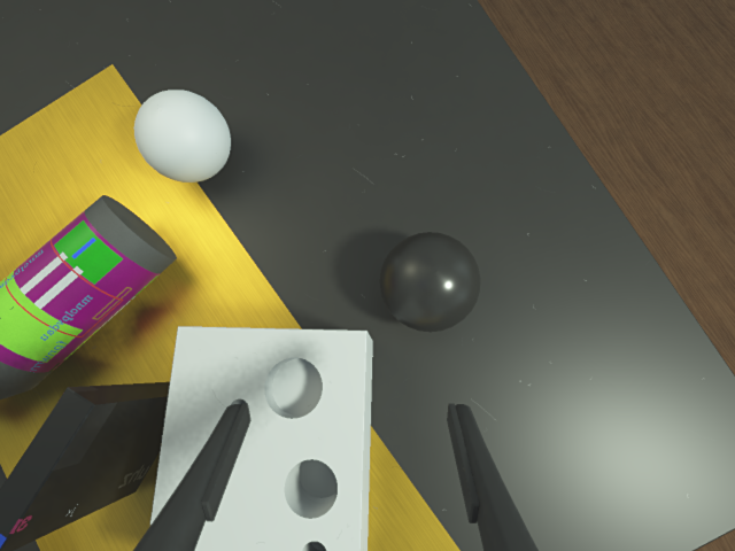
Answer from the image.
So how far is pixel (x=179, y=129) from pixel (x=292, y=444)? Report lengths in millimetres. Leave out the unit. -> 219
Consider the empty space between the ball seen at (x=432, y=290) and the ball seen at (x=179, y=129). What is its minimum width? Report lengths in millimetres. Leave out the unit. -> 149
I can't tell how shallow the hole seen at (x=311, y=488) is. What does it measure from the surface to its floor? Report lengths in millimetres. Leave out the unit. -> 33
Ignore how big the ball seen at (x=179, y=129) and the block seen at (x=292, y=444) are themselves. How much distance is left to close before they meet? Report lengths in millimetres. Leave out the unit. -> 120
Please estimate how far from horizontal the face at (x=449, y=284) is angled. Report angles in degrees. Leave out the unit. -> 22
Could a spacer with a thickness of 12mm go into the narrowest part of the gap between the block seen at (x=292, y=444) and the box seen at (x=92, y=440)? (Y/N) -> Y.
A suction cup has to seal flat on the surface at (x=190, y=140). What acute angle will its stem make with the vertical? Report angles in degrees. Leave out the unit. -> 48
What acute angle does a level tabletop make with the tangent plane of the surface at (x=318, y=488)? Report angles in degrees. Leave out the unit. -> 0
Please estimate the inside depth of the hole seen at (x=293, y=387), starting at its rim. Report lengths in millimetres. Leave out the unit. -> 14
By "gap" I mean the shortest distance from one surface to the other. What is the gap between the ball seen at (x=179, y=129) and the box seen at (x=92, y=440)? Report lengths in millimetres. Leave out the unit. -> 148
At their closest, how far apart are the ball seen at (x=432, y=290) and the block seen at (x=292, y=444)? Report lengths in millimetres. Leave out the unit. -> 21
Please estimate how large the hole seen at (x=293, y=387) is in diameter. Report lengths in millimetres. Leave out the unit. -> 31
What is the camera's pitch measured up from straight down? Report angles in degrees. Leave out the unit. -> 14
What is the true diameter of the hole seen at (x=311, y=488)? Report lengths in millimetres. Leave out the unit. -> 27
